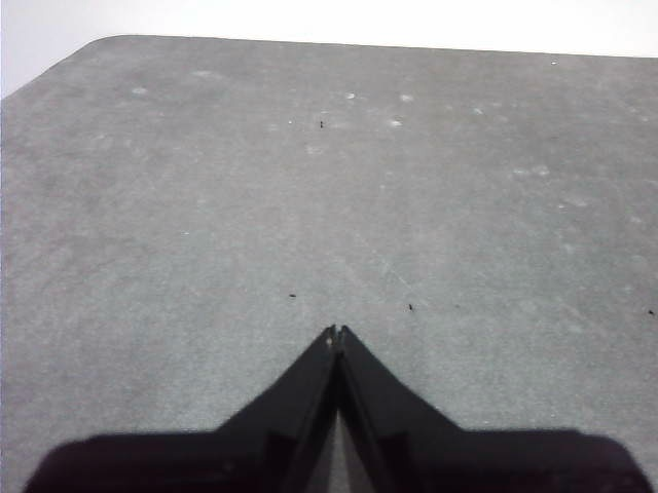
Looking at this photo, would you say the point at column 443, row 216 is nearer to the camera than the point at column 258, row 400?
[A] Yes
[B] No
B
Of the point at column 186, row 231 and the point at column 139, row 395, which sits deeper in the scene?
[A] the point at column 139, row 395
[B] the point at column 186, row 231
B
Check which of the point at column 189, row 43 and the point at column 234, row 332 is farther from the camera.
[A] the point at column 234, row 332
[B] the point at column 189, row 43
B
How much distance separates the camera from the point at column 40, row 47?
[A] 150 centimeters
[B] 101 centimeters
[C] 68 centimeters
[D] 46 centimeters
C
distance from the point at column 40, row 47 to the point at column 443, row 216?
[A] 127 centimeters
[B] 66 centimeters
B
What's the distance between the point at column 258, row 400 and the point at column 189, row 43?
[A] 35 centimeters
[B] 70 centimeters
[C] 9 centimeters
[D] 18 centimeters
B
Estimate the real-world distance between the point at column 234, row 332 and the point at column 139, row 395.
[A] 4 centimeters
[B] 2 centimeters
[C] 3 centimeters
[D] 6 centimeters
D
